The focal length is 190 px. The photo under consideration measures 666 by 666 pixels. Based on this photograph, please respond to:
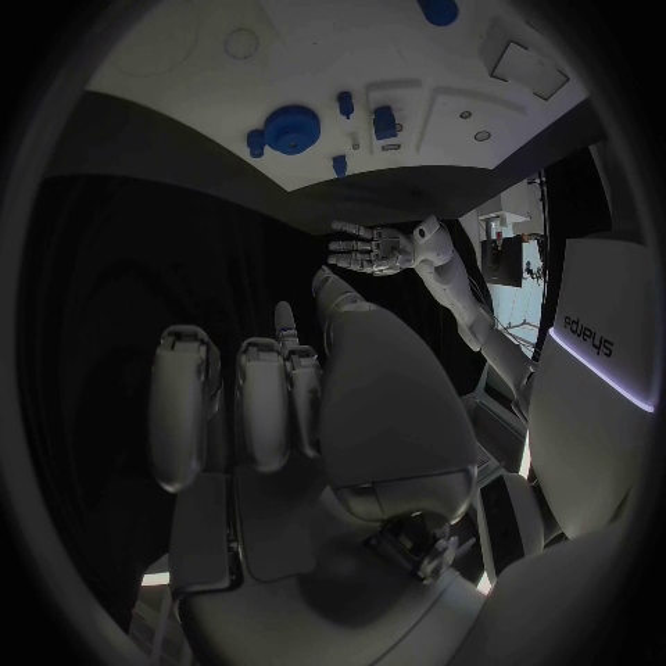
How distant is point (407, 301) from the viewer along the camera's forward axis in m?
1.11

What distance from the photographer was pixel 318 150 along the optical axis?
0.677 ft

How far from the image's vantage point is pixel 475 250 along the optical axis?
1204 millimetres

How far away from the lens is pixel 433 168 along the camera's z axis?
24.7cm

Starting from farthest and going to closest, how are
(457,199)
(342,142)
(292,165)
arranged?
(457,199)
(292,165)
(342,142)

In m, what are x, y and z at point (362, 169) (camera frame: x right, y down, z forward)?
(0.059, -0.223, 0.270)

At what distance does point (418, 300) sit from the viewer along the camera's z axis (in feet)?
3.71

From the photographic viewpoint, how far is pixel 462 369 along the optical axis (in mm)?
1304

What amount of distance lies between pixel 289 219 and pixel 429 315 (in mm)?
1053

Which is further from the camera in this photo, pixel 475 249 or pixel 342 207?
pixel 475 249

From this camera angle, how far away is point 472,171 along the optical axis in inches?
8.99

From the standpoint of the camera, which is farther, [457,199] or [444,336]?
[444,336]

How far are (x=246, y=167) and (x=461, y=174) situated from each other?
1.226ft

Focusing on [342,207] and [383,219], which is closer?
[342,207]

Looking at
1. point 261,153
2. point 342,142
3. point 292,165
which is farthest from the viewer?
point 292,165

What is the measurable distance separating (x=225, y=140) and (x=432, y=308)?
1319mm

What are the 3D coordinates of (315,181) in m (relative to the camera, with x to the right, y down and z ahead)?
(-0.023, -0.219, 0.295)

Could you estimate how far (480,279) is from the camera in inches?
48.43

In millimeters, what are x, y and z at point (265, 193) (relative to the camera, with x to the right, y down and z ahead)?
(-127, -224, 324)

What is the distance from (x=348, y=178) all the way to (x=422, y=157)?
13.8 cm

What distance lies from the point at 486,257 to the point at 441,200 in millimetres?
1356

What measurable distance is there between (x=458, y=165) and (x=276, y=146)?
0.29 meters

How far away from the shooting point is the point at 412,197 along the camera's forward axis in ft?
1.31
